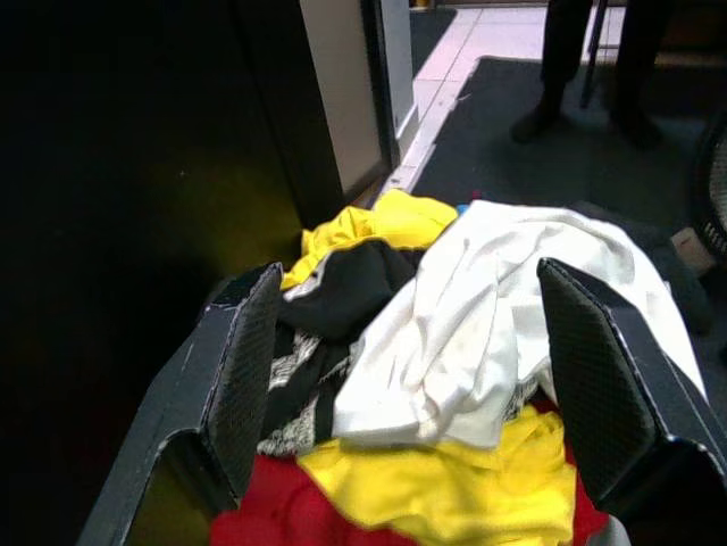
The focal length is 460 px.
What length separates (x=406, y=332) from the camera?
0.909ft

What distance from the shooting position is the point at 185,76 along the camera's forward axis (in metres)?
0.305

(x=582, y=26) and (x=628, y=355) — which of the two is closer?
(x=628, y=355)

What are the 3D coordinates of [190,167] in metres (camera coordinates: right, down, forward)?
(-0.123, -0.072, 0.325)

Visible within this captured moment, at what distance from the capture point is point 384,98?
3.949 ft

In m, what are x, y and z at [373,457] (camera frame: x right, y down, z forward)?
(0.003, 0.120, 0.301)

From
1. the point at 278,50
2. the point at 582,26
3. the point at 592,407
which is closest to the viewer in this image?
the point at 592,407

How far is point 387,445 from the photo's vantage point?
302 mm

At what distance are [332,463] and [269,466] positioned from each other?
0.151 ft

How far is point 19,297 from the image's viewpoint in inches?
9.43

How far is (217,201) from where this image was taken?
0.359 meters

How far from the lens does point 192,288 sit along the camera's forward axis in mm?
353

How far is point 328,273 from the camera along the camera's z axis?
34.5cm

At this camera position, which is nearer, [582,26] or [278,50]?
[278,50]

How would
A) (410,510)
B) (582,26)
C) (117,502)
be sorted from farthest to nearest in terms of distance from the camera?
(582,26) → (410,510) → (117,502)

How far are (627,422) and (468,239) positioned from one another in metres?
0.231

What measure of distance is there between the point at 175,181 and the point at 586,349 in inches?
11.60

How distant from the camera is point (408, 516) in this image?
27.8 cm

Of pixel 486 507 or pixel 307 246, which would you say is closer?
pixel 486 507

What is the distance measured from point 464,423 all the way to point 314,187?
0.309 m

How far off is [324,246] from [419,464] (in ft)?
0.722

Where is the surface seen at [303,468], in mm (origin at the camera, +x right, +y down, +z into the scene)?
(-42, 130, 310)

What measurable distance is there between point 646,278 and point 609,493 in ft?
0.863
